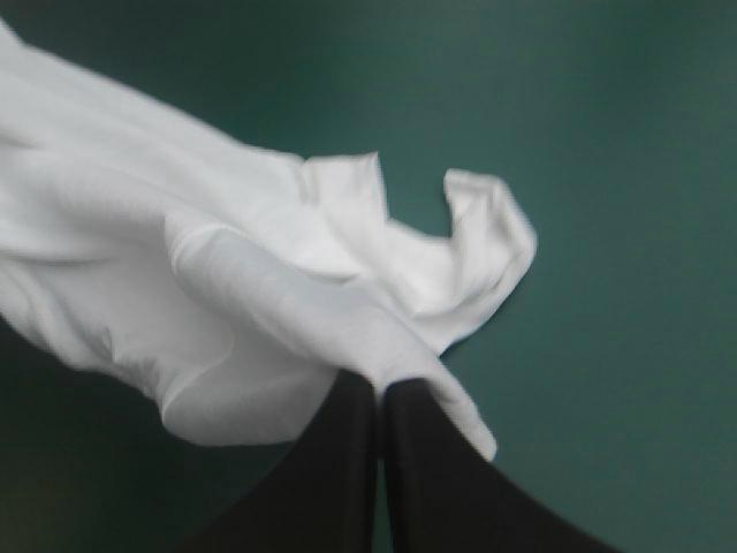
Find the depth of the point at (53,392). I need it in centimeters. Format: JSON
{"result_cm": 43.3}
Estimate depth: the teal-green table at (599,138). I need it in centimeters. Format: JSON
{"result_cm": 52.3}
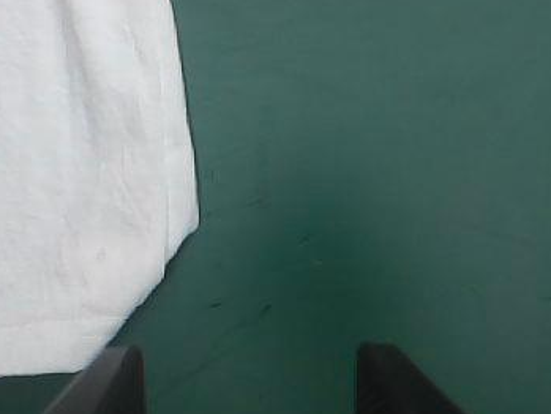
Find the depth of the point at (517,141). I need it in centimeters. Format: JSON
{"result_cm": 28.6}
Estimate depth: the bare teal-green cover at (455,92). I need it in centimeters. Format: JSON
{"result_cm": 28.7}
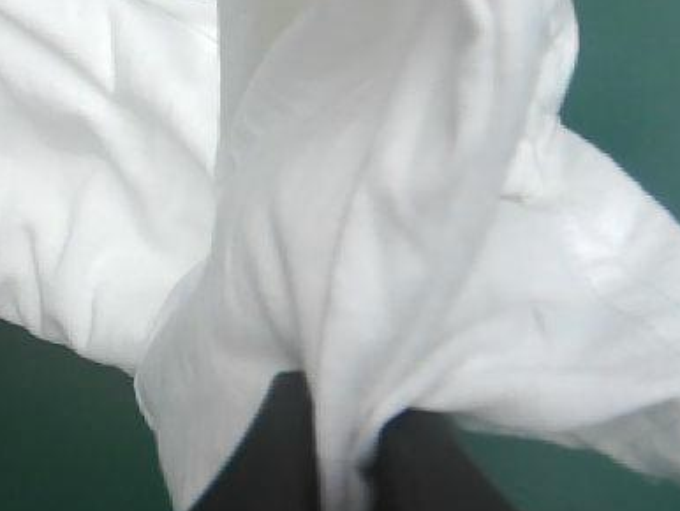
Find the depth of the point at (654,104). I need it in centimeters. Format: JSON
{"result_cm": 25.2}
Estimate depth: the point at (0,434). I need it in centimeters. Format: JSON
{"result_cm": 33.0}
